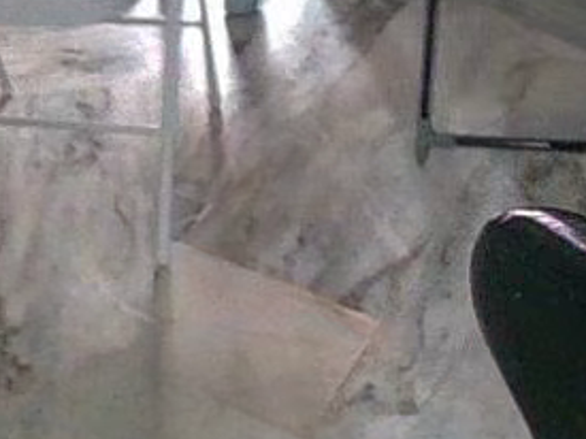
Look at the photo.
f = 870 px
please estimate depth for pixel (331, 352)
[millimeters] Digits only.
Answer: 1068
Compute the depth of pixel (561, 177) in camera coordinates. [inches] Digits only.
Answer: 52.0
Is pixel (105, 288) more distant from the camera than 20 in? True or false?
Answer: true
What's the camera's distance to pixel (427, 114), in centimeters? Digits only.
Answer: 131.9
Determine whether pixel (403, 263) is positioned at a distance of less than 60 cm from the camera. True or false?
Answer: false
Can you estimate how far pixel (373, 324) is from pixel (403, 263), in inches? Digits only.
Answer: 4.7
